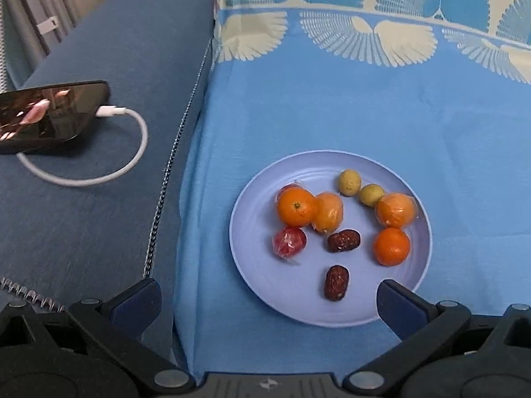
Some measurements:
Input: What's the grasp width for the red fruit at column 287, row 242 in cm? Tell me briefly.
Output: I'd say 3.4 centimetres.
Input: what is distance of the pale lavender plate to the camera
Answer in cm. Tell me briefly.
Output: The camera is 30.6 centimetres from the pale lavender plate.
